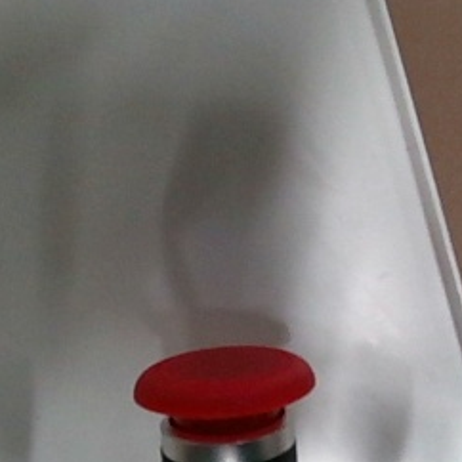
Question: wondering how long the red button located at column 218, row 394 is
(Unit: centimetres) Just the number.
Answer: 3.7

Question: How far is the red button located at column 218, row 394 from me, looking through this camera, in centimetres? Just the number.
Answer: 15.1

